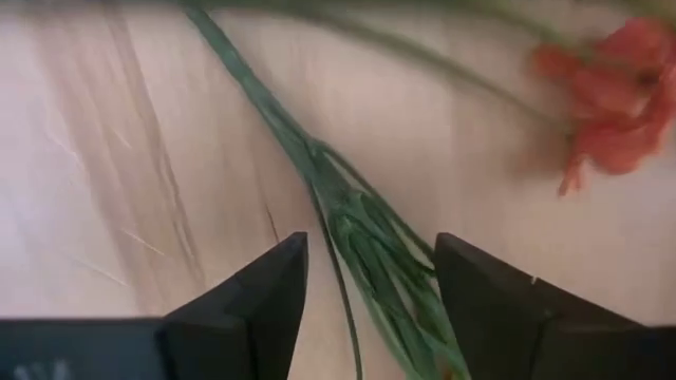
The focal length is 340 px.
Q1. What's the distance to the spot at (34, 261) from the camera position?
A1. 11.1 cm.

Q2. What is the depth value of the spot at (533, 82)?
A2. 12.2 cm.

Q3. Is the spot at (44, 43) in excess of 6 cm from the lens? Yes or no?
A3. Yes.

Q4. What's the length of the vector from the spot at (177, 222) to the spot at (34, 261)?
A4. 4.8 cm.

Q5. Depth estimate for the spot at (92, 217), please.
A5. 11.1 cm.

